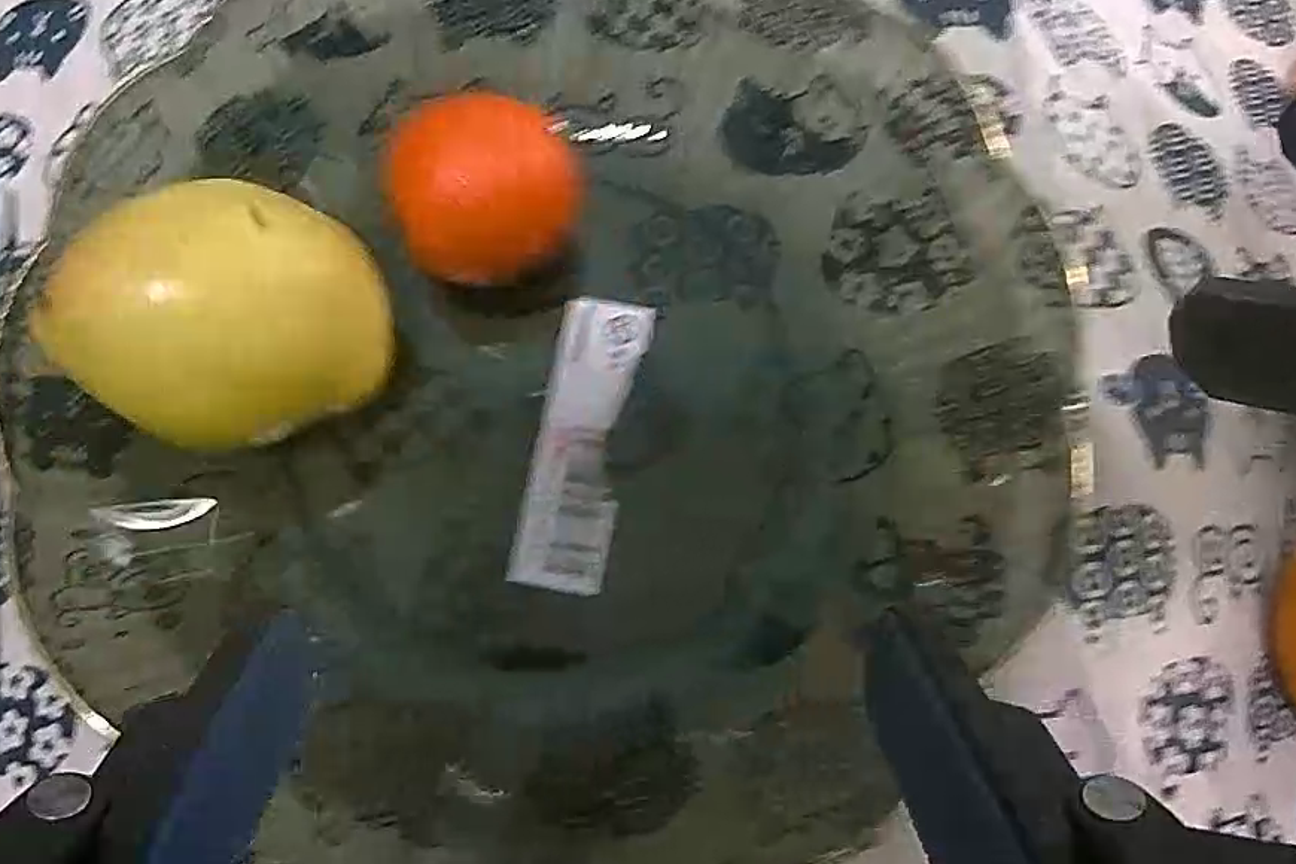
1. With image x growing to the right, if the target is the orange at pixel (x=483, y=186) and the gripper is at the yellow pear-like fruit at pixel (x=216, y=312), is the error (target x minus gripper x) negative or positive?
positive
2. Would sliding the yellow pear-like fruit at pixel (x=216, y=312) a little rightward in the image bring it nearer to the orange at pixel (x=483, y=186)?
yes
